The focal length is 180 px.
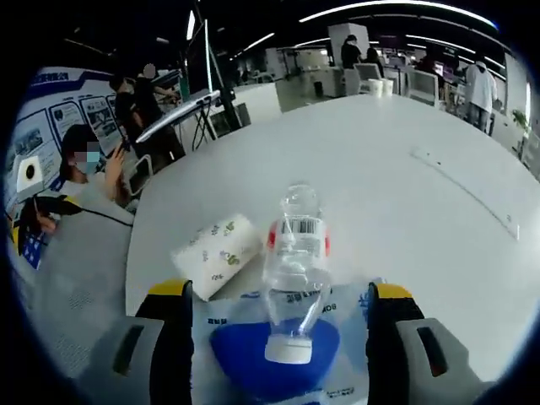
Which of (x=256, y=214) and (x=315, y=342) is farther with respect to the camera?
(x=256, y=214)

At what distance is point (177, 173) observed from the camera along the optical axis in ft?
1.372

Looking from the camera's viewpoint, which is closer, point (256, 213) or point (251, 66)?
point (256, 213)

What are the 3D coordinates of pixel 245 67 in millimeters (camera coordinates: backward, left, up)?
(-3656, 871, 3725)

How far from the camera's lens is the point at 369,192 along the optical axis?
0.749 ft

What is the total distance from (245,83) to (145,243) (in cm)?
498.0

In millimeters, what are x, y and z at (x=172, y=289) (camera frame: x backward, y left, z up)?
(-80, 60, -48)

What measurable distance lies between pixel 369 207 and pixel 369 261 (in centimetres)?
7.8

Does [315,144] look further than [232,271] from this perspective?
Yes

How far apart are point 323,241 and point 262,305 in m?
0.083

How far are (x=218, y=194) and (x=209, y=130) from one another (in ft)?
4.426

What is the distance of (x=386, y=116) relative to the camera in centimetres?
42.5

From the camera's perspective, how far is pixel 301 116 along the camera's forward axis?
0.513m

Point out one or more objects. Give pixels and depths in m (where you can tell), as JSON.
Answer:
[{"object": "patterned paper roll", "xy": [215, 249], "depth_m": 0.144}, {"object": "thin strip", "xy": [473, 194]}, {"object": "clear plastic bottle", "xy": [295, 245]}]

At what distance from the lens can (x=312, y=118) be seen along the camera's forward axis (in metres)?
0.484

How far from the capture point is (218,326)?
0.135 metres

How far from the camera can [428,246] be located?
0.486 feet

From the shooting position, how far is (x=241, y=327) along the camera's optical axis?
0.430 feet
